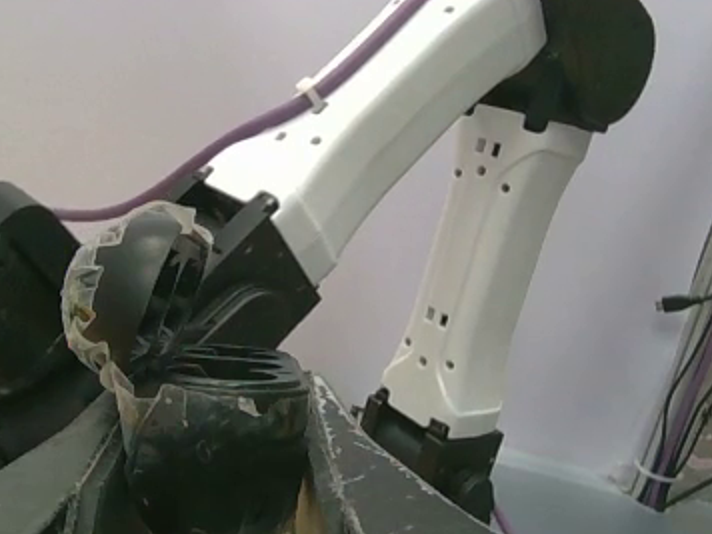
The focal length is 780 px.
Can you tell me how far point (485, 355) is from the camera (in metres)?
0.474

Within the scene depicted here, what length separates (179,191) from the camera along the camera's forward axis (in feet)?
1.132

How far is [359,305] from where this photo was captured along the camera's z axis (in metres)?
0.806

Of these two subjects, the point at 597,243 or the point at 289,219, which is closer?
the point at 289,219

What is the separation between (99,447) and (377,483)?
0.037 meters

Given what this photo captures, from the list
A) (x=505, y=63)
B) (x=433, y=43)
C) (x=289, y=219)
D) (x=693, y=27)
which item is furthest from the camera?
(x=693, y=27)

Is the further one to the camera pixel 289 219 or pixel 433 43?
pixel 433 43

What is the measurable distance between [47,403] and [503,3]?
10.39 inches

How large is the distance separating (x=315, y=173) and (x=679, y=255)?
1.801 ft

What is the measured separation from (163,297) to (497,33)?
30.5 centimetres

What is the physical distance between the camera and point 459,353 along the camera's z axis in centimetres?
46.7

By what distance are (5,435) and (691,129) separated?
66.4cm

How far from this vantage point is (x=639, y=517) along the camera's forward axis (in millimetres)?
762

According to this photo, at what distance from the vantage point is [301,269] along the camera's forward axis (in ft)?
1.082

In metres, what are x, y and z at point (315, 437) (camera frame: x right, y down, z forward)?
(-0.006, 0.023, 0.107)

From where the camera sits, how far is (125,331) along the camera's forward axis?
0.311 ft

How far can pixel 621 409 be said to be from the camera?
0.810 meters

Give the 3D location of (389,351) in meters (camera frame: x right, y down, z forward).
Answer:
(0.032, 0.087, 0.816)

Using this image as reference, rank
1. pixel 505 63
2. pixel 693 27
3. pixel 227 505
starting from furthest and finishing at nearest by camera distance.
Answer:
pixel 693 27
pixel 505 63
pixel 227 505

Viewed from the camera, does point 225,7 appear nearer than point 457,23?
No

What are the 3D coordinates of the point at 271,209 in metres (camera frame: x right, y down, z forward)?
(-0.035, -0.024, 0.315)

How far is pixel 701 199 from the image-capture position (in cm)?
75.9
